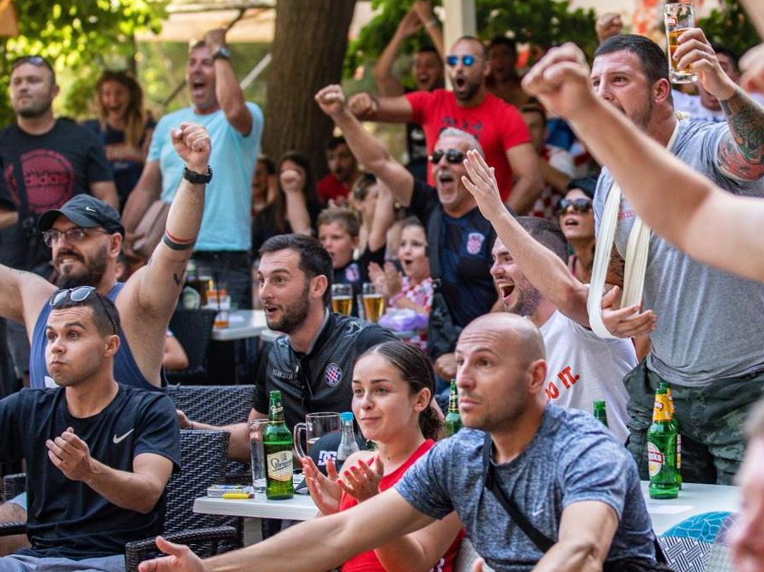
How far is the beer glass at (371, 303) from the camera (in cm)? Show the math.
Edges: (371, 283), (374, 323)
Physical size: about 19.7 cm
Size in pixels = sqrt((374 - 371)^2 + (323 - 283)^2) = 40 px
Focal length: about 1640 px
Distance = focal length * physical size / size in pixels = 1640 * 19.7 / 40 = 807.7 cm
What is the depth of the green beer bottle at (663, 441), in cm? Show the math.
Edges: (660, 381), (666, 499)
Physical size: about 36.5 cm
Size in pixels = sqrt((666 - 660)^2 + (499 - 381)^2) = 118 px
Distance = focal length * physical size / size in pixels = 1640 * 36.5 / 118 = 507.3 cm
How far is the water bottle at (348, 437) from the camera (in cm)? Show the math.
Edges: (347, 411), (341, 469)
Physical size: about 19.7 cm
Size in pixels = sqrt((347 - 341)^2 + (469 - 411)^2) = 58 px
Distance = focal length * physical size / size in pixels = 1640 * 19.7 / 58 = 557.0 cm
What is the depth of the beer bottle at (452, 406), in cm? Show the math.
Edges: (453, 380), (453, 435)
Physical size: about 19.1 cm
Size in pixels = 435 - 380 = 55 px
Distance = focal length * physical size / size in pixels = 1640 * 19.1 / 55 = 569.5 cm
